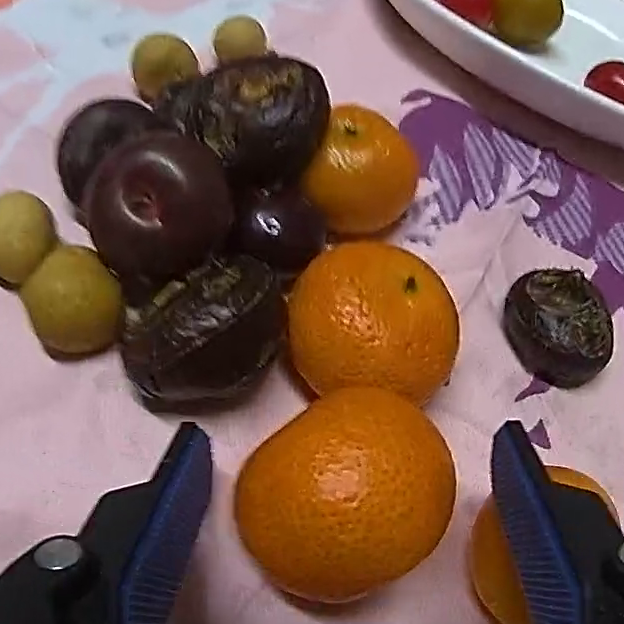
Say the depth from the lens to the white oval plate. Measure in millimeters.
371
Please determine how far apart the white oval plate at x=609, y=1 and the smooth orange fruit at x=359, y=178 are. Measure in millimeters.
308
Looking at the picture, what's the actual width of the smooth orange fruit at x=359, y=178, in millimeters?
32
